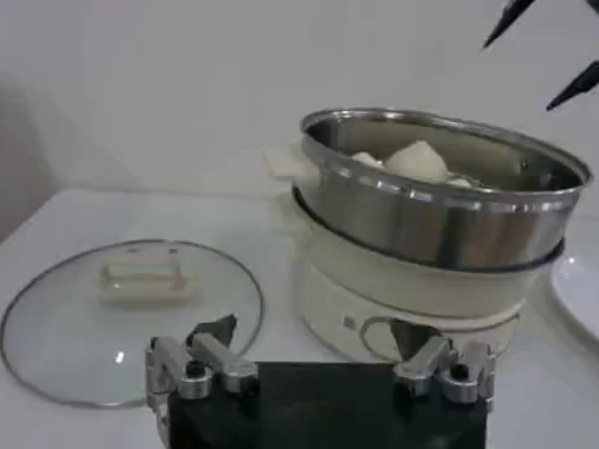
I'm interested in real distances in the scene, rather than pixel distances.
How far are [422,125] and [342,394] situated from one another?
1.555 feet

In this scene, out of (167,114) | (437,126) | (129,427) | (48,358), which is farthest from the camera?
(167,114)

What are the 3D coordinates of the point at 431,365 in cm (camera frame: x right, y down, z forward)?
(4.4, 4.7, 13.3)

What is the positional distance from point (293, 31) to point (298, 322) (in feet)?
1.49

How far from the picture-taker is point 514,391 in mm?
422

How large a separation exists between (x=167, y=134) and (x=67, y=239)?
24.4 centimetres

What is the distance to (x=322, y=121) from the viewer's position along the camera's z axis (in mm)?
473

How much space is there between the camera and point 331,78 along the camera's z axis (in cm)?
68.2

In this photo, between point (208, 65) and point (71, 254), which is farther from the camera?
point (208, 65)

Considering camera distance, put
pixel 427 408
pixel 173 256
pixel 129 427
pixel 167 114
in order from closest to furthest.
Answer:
pixel 427 408
pixel 129 427
pixel 173 256
pixel 167 114

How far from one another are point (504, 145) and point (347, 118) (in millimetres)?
197

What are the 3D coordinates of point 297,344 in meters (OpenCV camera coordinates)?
(-0.003, 0.135, 0.453)

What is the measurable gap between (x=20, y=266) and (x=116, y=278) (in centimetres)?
18.0

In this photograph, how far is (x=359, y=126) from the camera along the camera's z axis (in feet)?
1.71

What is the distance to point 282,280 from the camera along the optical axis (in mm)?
556

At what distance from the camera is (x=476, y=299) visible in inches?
14.31

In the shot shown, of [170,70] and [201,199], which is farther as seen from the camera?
[201,199]

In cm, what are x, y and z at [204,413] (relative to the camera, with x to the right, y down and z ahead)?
(-2.7, 5.3, 11.3)

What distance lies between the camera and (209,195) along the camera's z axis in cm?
76.9

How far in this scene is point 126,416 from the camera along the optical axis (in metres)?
0.36

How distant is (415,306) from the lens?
0.37 m

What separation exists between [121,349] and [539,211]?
1.368ft
